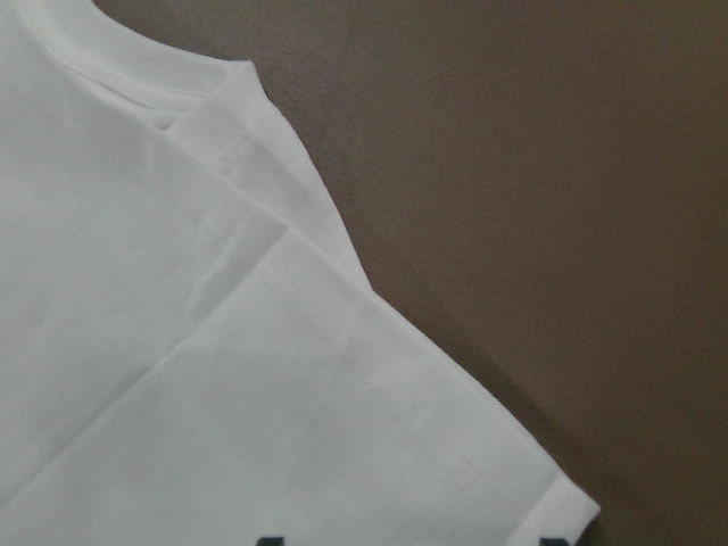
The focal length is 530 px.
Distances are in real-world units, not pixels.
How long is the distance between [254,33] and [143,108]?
0.174 ft

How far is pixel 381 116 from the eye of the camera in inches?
7.68

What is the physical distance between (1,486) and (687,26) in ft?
0.942

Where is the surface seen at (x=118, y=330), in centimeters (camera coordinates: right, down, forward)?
(-8.5, 2.0, 18.1)

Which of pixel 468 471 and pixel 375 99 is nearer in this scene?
pixel 468 471

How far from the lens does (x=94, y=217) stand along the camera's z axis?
0.633ft

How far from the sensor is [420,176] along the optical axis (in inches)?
7.37

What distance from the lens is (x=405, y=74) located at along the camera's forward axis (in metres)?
0.199

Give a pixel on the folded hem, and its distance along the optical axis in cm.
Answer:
(555, 514), 15.2 cm

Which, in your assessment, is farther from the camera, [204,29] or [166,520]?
[204,29]

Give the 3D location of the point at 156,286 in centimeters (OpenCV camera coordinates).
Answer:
(-7.3, 0.5, 18.4)

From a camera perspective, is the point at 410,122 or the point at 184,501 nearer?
the point at 184,501

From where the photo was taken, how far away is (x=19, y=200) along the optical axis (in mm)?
198

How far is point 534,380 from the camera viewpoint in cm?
16.5

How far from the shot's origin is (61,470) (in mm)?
171

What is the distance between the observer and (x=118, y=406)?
6.86 inches

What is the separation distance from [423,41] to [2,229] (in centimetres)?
17.4

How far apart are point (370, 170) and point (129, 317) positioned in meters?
0.099
